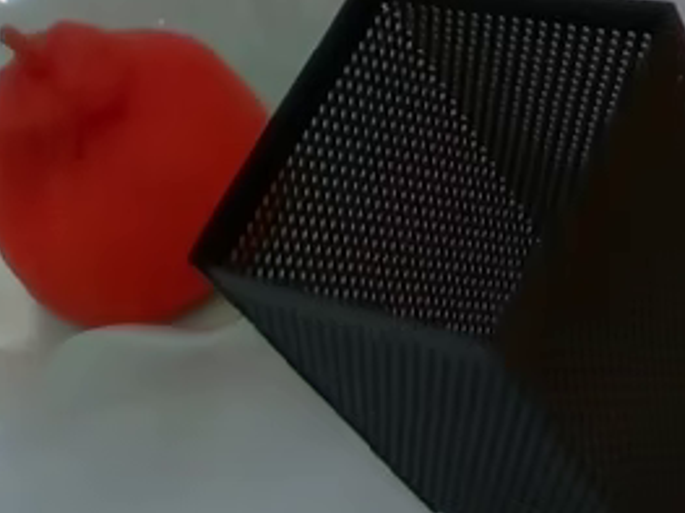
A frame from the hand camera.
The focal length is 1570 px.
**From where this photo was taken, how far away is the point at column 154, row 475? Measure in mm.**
419 mm or so.

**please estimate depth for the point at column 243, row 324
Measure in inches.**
17 in, roughly.

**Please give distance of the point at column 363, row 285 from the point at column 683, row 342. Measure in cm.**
Approximately 7 cm.

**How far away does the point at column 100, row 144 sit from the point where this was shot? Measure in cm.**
Estimated at 42 cm.

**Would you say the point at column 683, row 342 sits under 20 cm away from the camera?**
no

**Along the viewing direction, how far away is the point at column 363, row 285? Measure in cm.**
I'd estimate 33 cm.

